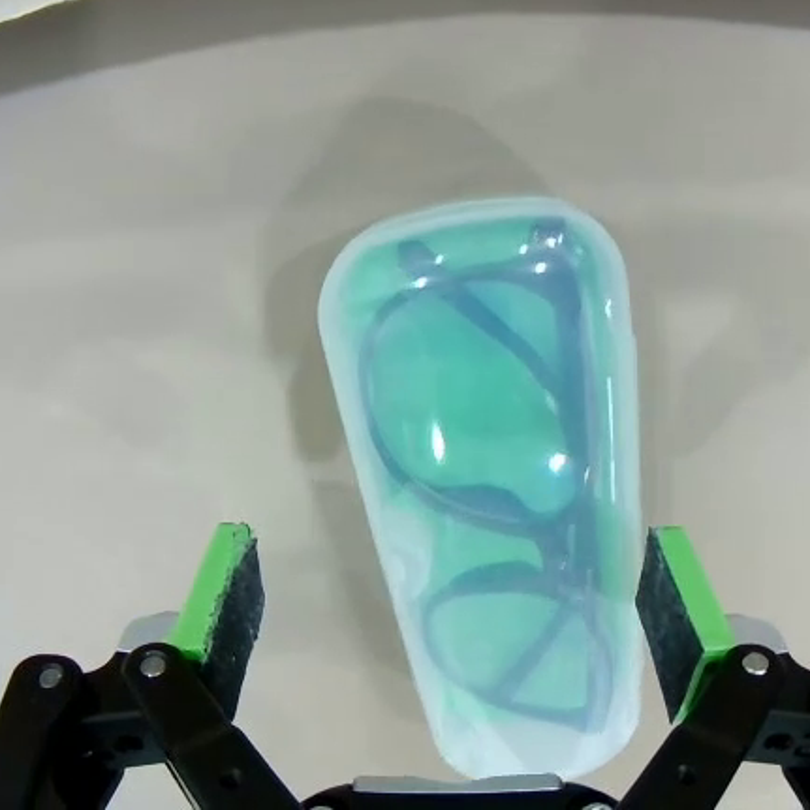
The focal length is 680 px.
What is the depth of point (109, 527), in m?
0.171
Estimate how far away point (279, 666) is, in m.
0.194
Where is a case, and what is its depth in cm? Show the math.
Pixel: (483, 470)
Edge pixels: (365, 508), (639, 474)
Size in pixels = sqrt((639 - 365)^2 + (508 - 474)^2) = 276 px
True size ≈ 6.8 cm
Distance from the camera = focal length * true size / size in pixels = 680 * 6.8 / 276 = 16.8 cm
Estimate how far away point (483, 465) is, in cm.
15.4
